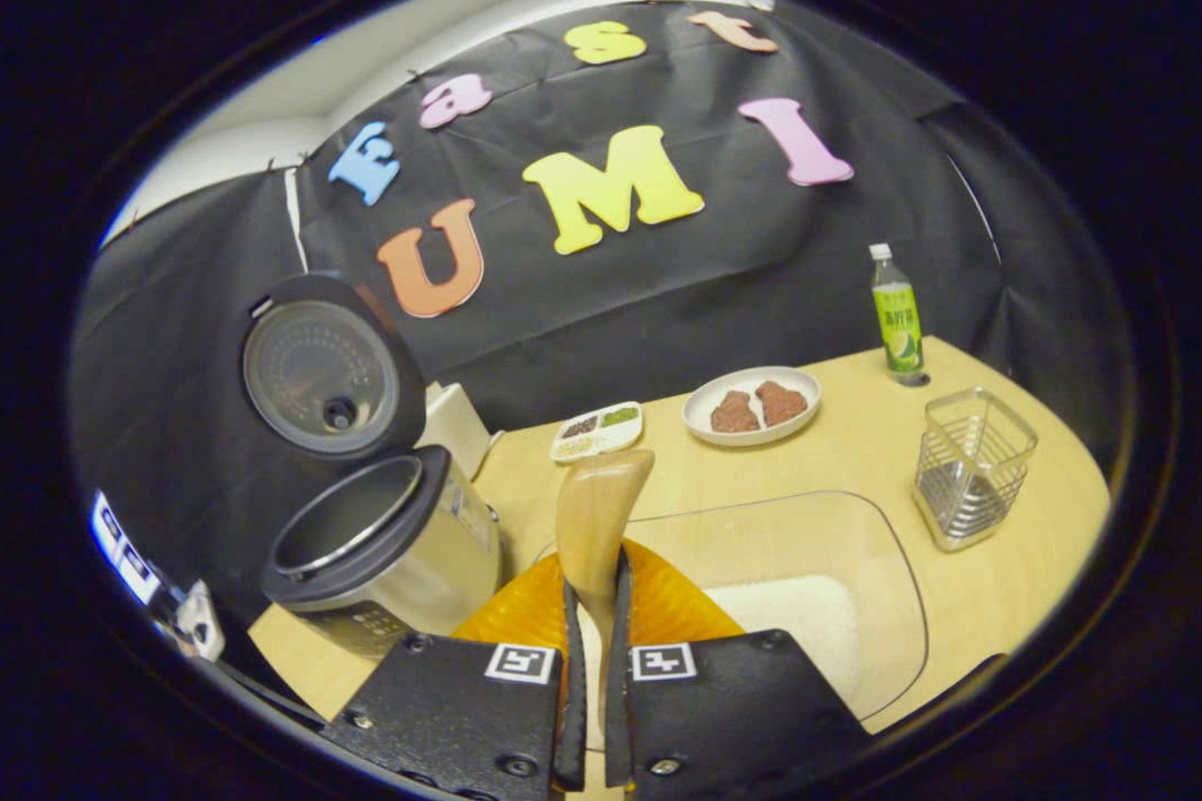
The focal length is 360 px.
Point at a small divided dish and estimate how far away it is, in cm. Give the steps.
Location: (597, 432)
Endpoints: (552, 445), (643, 420)
Span in pixels = √((643 − 552)² + (445 − 420)²) = 94 px
Actual span ≈ 17.1 cm
Distance = focal length × actual span ÷ span in pixels = 360 × 17.1 ÷ 94 = 65.5 cm
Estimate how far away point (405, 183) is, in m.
0.71
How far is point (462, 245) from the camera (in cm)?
76.8
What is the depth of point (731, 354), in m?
0.72
